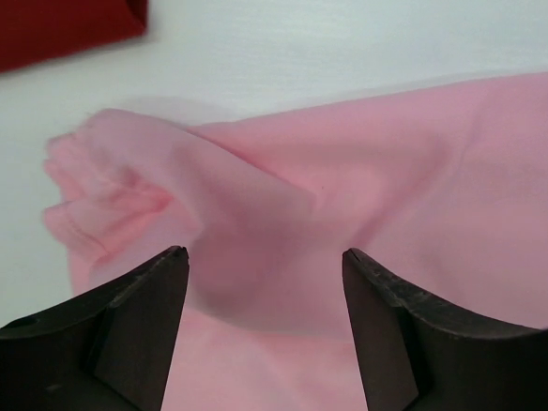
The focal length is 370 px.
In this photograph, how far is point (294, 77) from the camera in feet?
0.642

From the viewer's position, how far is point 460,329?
0.064 m

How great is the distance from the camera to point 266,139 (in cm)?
20.2

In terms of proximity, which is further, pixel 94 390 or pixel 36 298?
pixel 36 298

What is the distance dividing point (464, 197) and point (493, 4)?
3.65 inches

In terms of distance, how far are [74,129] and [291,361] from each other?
19.2 cm

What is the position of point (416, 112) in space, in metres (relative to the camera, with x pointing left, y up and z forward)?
(-0.072, 0.047, 0.185)

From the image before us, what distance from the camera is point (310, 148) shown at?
198 millimetres

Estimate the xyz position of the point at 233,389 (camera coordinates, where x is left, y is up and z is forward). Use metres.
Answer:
(0.025, -0.114, 0.224)

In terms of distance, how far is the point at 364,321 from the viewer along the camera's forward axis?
0.110 m

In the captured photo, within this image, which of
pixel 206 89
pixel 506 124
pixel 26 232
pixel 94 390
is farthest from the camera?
pixel 26 232

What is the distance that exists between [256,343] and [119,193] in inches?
4.64

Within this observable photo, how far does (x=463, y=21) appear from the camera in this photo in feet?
0.580

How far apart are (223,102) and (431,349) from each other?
0.569 ft

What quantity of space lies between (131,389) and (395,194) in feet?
0.494

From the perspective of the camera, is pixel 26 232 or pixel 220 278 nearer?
pixel 220 278

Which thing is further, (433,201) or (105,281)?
(105,281)

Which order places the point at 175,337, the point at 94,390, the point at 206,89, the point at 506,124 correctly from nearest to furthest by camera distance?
the point at 94,390 → the point at 175,337 → the point at 506,124 → the point at 206,89

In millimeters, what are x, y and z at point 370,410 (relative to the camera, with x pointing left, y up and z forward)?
(-28, -60, 105)

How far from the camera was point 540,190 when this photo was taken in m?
0.177

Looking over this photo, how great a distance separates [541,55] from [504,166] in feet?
0.176

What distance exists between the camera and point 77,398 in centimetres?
6.9

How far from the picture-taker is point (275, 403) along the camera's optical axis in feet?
0.721
